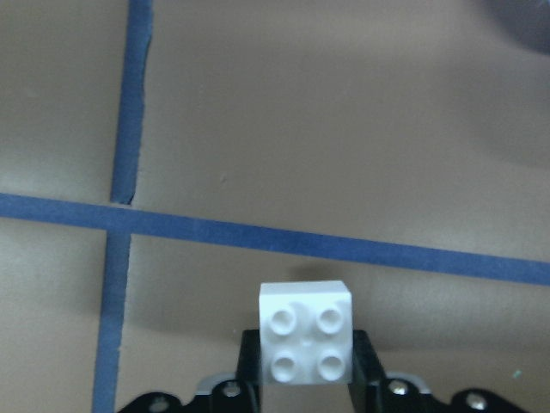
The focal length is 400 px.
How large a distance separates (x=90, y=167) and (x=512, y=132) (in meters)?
0.18

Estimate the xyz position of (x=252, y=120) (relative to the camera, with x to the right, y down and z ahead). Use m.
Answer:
(-0.010, -0.036, 0.166)

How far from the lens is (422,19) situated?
0.16m

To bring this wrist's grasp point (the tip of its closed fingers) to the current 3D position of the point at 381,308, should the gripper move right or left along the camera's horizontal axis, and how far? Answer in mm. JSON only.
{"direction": "right", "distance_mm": 33}

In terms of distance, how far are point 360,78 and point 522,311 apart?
121 millimetres

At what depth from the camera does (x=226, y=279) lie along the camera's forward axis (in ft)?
0.56

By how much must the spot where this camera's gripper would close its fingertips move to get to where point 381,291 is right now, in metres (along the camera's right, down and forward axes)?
(0.032, -0.022, 0.011)

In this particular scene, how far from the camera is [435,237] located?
169 millimetres

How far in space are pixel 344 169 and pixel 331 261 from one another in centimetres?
3.9

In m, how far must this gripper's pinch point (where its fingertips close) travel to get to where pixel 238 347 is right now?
0.03

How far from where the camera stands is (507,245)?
16.9cm

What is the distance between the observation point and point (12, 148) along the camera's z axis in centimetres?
16.6

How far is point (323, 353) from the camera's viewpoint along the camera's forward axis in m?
0.13

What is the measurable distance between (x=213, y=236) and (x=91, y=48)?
9.2 centimetres

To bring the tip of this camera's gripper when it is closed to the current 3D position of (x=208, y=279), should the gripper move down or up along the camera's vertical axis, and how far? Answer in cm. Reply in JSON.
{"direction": "up", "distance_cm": 2.7}

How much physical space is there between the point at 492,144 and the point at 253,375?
5.19 inches

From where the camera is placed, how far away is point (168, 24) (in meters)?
0.16

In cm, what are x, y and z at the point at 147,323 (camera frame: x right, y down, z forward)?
(-5.6, 5.0, 17.2)

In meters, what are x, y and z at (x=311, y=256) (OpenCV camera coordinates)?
(0.015, 0.021, 0.170)

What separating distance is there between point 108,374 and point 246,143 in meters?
0.12

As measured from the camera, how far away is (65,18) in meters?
0.16

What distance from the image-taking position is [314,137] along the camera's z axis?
16.6 cm
